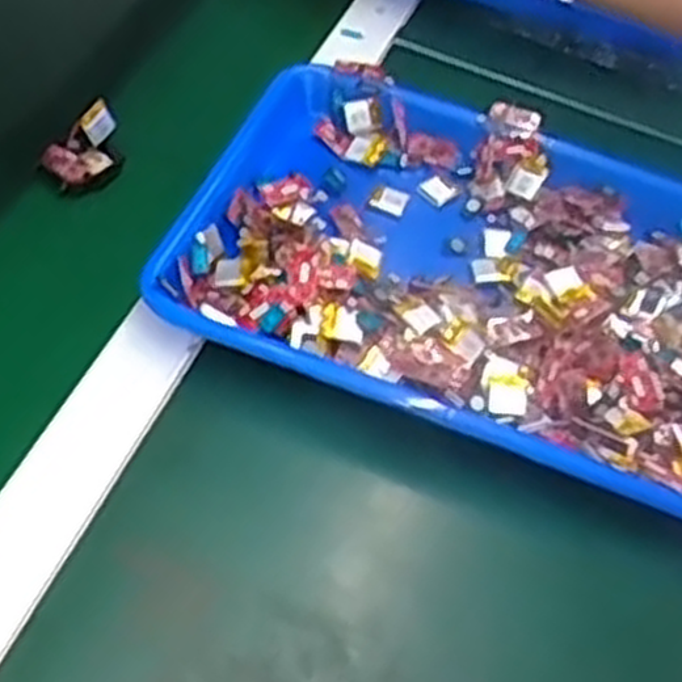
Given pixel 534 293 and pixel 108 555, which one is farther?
pixel 534 293

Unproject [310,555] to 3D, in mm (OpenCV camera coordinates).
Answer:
(-14, 95, 458)

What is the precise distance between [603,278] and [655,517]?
0.15 metres

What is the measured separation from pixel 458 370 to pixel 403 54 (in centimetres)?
34.5

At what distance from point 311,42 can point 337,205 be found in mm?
221

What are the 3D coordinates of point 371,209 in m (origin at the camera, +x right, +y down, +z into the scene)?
(0.017, -0.075, 0.617)

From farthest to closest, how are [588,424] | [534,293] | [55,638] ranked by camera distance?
1. [534,293]
2. [588,424]
3. [55,638]

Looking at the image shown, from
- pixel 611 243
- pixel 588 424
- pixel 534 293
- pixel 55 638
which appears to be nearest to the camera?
pixel 55 638

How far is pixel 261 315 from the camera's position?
520 millimetres

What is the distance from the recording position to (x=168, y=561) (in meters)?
0.44

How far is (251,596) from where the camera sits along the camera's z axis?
0.44 m

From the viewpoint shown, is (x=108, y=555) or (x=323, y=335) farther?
(x=323, y=335)

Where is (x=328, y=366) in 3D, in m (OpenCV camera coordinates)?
(-0.006, 0.012, 0.498)

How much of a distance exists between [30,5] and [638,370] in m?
1.61

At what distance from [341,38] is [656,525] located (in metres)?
0.43

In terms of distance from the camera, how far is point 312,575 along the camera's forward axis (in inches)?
17.79

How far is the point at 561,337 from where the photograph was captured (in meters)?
0.54

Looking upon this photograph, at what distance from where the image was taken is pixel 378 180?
651 mm

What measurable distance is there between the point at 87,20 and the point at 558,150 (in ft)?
4.55

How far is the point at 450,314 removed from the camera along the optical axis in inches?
20.97

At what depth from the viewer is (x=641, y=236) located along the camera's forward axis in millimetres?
662

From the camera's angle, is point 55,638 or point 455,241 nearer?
point 55,638

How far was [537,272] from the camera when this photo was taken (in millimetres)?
585
